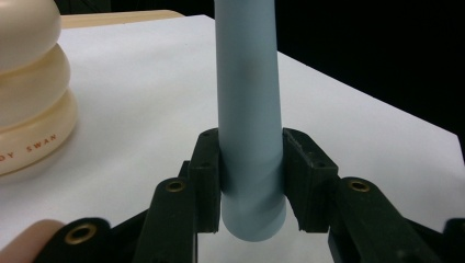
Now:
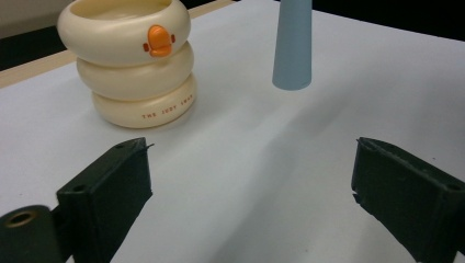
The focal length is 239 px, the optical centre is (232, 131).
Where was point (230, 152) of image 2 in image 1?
hidden
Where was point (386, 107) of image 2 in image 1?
hidden
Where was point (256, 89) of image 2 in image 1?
[168, 133]
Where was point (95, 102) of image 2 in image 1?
out of view
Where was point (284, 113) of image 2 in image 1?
hidden
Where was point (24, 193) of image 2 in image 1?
out of view
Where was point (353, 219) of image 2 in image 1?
out of view
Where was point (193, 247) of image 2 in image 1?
out of view
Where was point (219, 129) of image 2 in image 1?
[90, 194]
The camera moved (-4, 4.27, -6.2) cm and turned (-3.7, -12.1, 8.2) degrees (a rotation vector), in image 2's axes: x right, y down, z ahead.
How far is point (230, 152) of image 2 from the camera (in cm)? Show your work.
Match in image 1: hidden, so can't triangulate
Depth by eye ≈ 21.4 cm
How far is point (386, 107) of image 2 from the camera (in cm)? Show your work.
Match in image 1: hidden, so can't triangulate
Depth by eye ≈ 26.2 cm
